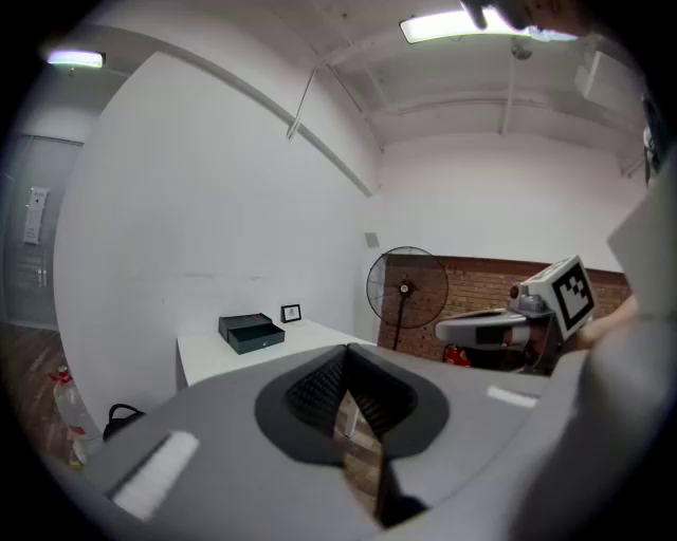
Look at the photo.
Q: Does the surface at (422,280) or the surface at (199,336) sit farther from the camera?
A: the surface at (422,280)
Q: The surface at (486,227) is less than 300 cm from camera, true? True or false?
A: true
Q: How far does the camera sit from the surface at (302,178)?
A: around 102.2 cm
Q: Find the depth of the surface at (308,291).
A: around 118.0 cm
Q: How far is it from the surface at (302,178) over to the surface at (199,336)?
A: around 113.2 cm
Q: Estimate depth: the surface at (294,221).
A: around 102.0 cm
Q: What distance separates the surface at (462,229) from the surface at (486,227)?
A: around 26.1 cm
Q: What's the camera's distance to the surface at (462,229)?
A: around 143.8 cm
